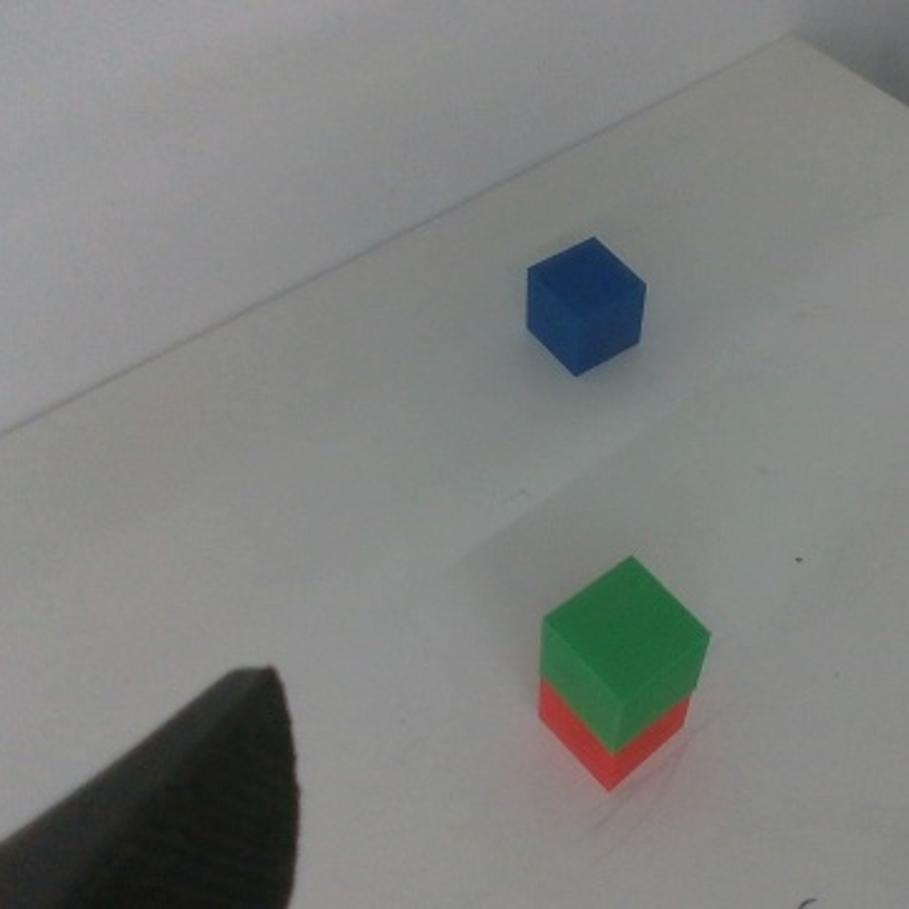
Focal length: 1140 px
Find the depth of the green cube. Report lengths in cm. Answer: 48.2 centimeters
